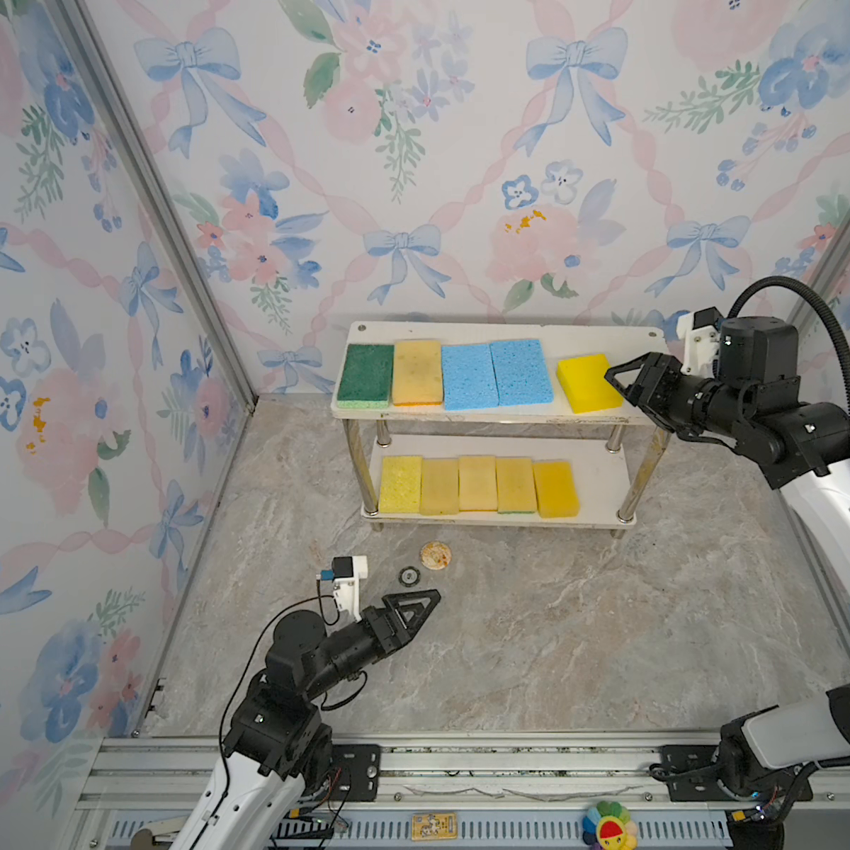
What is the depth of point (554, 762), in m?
0.773
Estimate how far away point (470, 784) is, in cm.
75.0
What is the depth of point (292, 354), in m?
1.181
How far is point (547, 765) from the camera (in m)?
0.773
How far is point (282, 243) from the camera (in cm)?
97.5
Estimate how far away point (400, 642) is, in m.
0.654
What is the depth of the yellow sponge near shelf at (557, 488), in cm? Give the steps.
Opposite edges: (557, 459), (557, 518)
Real size: about 11.4 cm
Apparent size = 518 - 459 = 59 px
Focal length: about 530 px
Depth = focal length * real size / apparent size = 530 * 11.4 / 59 = 102.4 cm
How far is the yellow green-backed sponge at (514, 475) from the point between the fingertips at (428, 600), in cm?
32.3
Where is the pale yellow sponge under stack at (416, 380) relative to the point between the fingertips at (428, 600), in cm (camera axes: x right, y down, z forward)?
-1.6, -31.2, -0.8
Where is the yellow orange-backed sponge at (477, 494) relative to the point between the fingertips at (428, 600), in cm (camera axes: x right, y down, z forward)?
7.2, -13.5, 21.1
